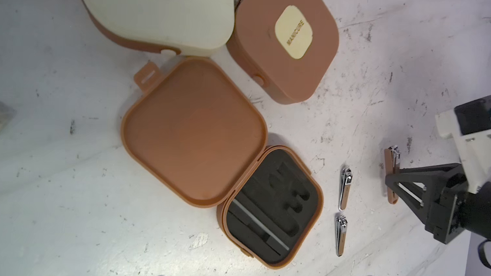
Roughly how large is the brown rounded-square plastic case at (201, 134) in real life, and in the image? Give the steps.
True size ≈ 22.9 cm
Opposite edges: (134, 76), (311, 228)
Size in pixels = sqrt((311 - 134)^2 + (228 - 76)^2) = 233 px
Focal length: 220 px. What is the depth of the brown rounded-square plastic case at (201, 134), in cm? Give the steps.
Distance from the camera = focal length * true size / size in pixels = 220 * 22.9 / 233 = 21.6 cm
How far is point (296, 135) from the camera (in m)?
0.268
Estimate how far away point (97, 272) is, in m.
0.177
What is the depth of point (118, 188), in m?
0.180
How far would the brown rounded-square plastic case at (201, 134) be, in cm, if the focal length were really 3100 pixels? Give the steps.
Distance from the camera = focal length * true size / size in pixels = 3100 * 22.9 / 233 = 304.7 cm
